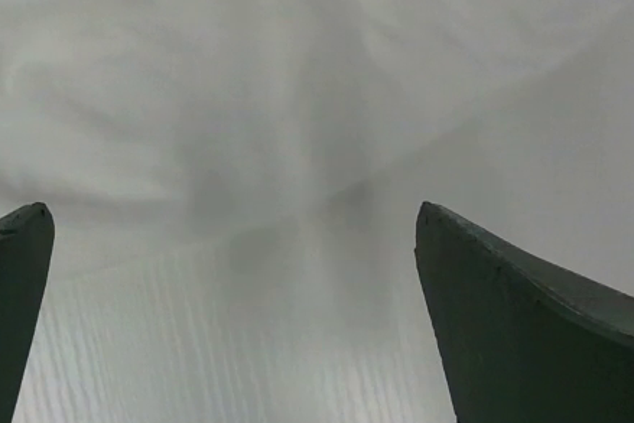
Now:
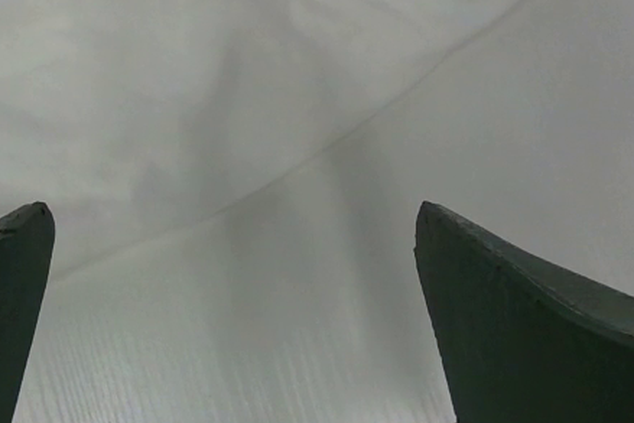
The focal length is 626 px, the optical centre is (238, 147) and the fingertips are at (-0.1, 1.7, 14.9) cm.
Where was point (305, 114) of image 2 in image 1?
[362, 136]
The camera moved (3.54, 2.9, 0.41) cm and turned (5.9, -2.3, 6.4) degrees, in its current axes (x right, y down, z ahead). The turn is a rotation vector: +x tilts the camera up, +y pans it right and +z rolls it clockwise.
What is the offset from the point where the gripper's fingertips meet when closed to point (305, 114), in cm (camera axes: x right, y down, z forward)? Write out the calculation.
Match in image 1: (362, 136)
Lens distortion: small
Without the rotation = (362, 136) rotated by (-5.9, 2.3, -6.4) degrees = (390, 185)
Disparity in x = 390 - 305 = 85 px
Pixels from centre = 390 - 238 = 152 px
Depth = (focal length * move right - pixels from centre * move ahead) / disparity = (626 * 3.54 - 152 * 0.41) / 85 = (2216.04 - 62.32) / 85 = 2153.72 / 85 = 25.3 cm
Right of the camera = (x - centre x) * depth / focal length = (305 - 238) * 25.3 / 626 = 2.7 cm
Down from the camera = (y - centre y) * depth / focal length = (114 - 147) * 25.3 / 626 = -1.3 cm
Offset = (right, down, depth) - fingertips = (2.7, -1.3, 25.3) - (-0.1, 1.7, 14.9) = (2.8, -3.0, 10.4) cm
If I closed now, would that point be between the fingertips? no
